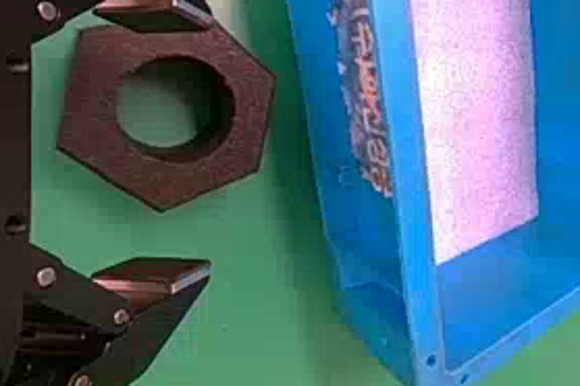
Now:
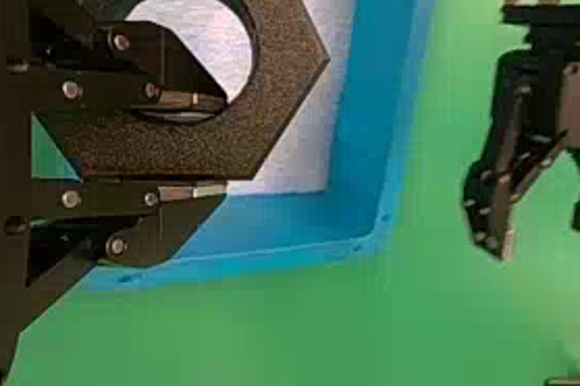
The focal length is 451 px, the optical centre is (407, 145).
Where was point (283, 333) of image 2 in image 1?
[521, 369]
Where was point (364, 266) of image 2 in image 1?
hidden
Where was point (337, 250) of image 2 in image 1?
out of view
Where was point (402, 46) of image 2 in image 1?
out of view
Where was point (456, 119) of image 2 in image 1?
out of view
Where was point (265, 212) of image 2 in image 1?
[513, 258]
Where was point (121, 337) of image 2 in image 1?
out of view
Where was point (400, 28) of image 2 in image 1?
out of view
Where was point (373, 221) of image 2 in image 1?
out of view
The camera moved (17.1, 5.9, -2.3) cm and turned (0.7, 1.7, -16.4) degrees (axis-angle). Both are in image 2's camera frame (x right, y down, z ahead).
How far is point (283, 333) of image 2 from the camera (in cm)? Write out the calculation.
Match in image 1: (521, 369)
Lens distortion: small
Without the rotation = (521, 369) rotated by (-0.7, -1.7, 16.4) degrees = (439, 396)
Parallax in x = 439 - 283 = 156 px
Pixels from centre = 439 - 407 = 32 px
Depth = (focal length * move right - pixels from centre * move ahead) / parallax = (451 * 17.1 - 32 * (-2.3)) / 156 = (7712.1 - (-73.6)) / 156 = 7785.7 / 156 = 49.9 cm
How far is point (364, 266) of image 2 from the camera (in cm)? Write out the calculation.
Match in image 1: hidden, so can't triangulate
Depth by eye ~ 53.1 cm
